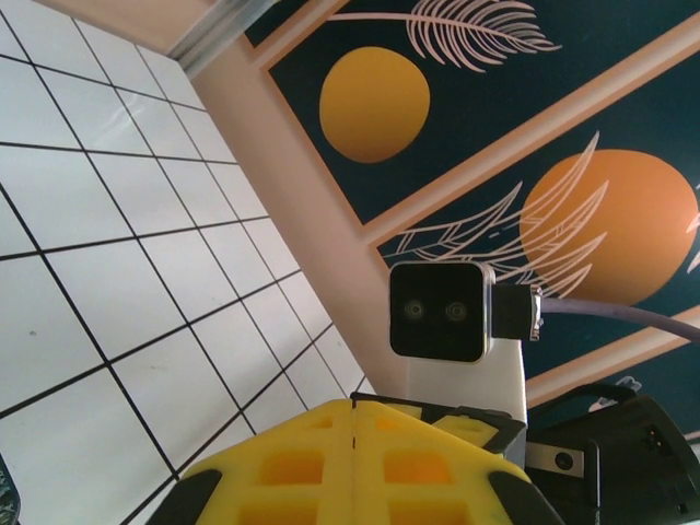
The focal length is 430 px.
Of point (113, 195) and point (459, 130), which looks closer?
point (113, 195)

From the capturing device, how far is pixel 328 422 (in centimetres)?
8.1

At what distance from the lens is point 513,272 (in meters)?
0.668

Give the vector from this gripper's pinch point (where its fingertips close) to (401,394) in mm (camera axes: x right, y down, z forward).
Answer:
(91, 187, 646)

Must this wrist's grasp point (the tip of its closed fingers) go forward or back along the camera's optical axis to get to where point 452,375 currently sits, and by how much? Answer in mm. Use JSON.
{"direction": "forward", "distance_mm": 89}

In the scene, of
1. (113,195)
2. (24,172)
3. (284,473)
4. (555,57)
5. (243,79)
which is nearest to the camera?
(284,473)

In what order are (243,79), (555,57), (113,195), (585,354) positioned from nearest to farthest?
(113,195) < (555,57) < (585,354) < (243,79)

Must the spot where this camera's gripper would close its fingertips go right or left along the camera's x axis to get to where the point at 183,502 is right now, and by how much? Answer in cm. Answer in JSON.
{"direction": "left", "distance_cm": 2.3}

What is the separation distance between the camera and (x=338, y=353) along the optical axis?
66.2cm

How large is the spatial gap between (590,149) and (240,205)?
510 mm

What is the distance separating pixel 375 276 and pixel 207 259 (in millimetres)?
308

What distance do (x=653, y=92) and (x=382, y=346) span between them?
538mm

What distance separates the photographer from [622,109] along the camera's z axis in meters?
0.589

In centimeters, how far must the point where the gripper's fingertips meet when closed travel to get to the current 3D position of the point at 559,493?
11.0

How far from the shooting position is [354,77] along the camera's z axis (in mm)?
687

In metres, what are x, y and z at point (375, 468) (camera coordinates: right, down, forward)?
(0.004, 0.031, 0.065)

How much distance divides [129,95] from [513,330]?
0.552 m

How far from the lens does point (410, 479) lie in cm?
7.2

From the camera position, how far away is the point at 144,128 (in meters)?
0.530

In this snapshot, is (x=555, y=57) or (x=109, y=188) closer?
(x=109, y=188)

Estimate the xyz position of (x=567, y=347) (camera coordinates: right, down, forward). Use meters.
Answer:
(0.338, 0.127, 0.663)

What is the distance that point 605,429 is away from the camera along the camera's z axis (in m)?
0.211

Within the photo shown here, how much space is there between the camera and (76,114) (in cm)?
43.9

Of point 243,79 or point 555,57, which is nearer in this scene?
point 555,57

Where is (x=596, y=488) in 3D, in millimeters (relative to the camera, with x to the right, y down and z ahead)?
(87, 78, 150)

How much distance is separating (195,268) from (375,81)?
0.413 m

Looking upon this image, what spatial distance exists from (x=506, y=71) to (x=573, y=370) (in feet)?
1.512
